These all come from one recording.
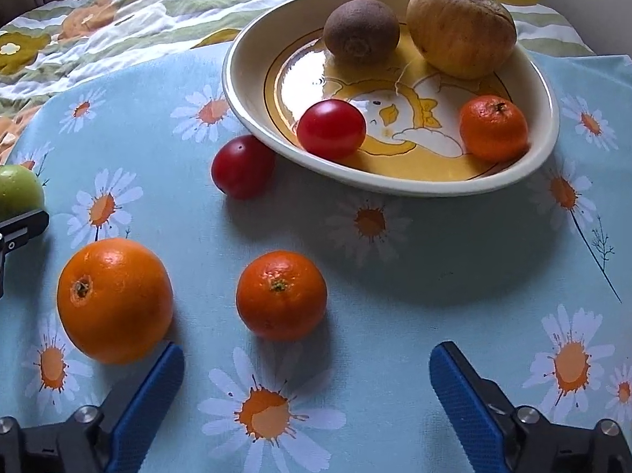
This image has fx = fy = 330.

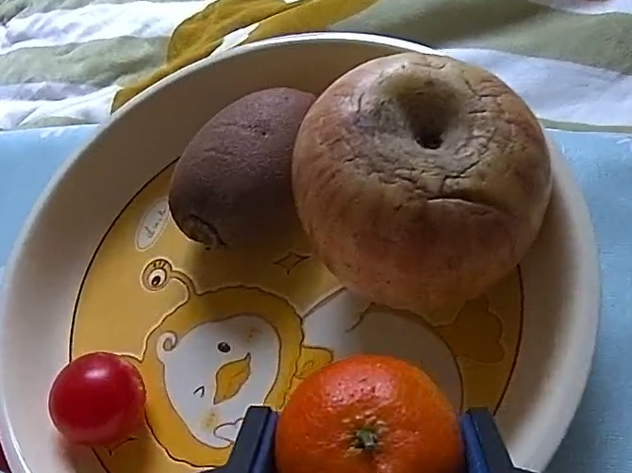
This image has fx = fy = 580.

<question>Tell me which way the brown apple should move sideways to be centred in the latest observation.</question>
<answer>Left</answer>
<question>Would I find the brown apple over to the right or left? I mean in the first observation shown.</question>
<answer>Right</answer>
